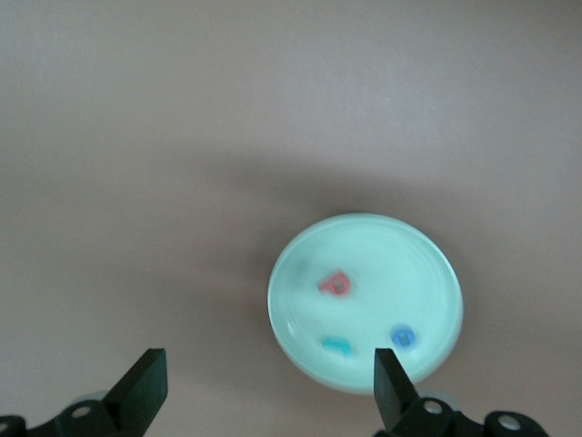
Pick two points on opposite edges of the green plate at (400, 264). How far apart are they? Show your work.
Real span ≈ 19.8 cm
Edge pixels: (272, 326), (457, 278)
Span in the image = √((457 - 272)² + (326 - 278)²) = 191 px
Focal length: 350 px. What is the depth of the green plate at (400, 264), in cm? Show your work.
Depth = focal length · real span / span in the image = 350 · 19.8 / 191 = 36.3 cm
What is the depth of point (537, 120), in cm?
32.6
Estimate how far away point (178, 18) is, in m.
0.351
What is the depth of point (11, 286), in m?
0.456
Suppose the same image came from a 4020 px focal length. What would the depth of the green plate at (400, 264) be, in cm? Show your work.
Depth = focal length · real span / span in the image = 4020 · 19.8 / 191 = 416.7 cm
